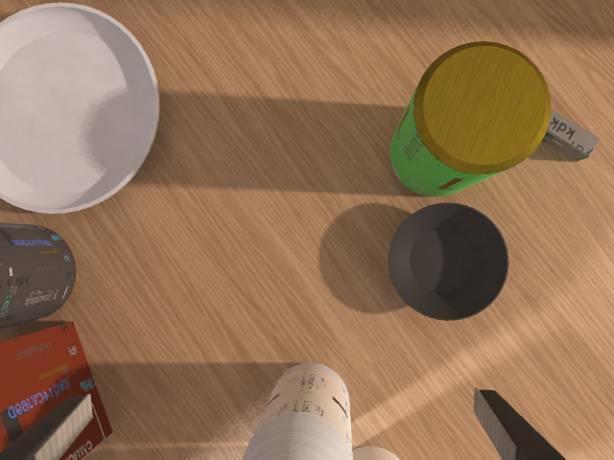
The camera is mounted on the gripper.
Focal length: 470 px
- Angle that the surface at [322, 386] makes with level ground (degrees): 90
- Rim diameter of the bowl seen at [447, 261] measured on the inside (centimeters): 7.8
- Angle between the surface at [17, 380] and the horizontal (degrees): 90
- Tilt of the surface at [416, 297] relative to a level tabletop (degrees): 52
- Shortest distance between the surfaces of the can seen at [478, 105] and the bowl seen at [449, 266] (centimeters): 0.6
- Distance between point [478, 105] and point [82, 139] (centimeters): 29.1
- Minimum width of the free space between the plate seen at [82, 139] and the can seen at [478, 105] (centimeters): 17.2
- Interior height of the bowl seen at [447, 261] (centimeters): 2.1
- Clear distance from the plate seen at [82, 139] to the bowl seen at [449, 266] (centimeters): 18.8
